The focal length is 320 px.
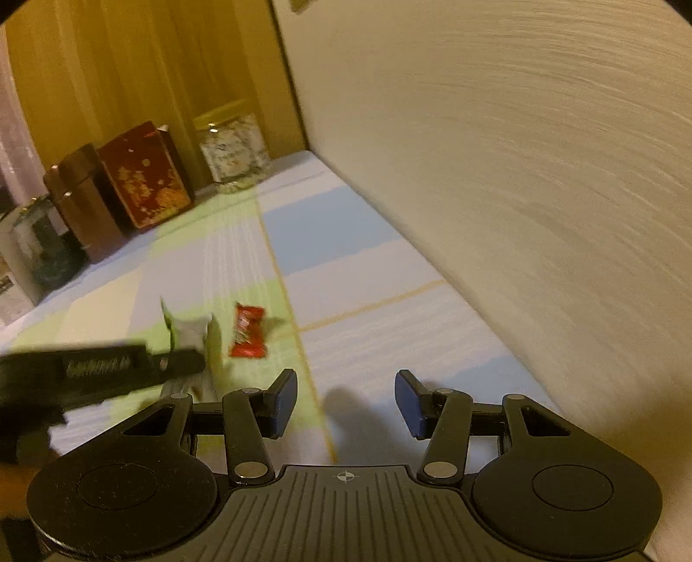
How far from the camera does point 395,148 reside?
23.7cm

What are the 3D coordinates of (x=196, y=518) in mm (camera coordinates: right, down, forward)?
(-25, 37, 41)

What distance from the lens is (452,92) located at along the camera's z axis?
14.0cm

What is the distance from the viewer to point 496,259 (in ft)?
0.558

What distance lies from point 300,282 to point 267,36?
0.464 metres

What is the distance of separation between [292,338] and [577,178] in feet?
0.645

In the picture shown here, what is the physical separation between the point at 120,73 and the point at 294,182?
0.388 metres

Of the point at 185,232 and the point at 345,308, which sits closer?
the point at 345,308

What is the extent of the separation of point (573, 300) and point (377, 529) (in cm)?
12.9

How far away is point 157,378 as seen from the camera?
16.3 cm

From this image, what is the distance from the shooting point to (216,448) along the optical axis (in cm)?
16.1

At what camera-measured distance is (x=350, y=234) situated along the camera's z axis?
0.309m

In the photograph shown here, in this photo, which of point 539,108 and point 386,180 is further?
point 386,180

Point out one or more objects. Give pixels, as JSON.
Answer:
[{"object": "green-edged packet", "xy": [188, 330]}]

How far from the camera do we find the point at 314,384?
0.195m

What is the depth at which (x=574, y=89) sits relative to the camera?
0.072 metres

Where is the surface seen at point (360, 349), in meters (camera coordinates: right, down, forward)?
(0.011, 0.031, 0.207)

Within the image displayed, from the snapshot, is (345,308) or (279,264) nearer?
(345,308)
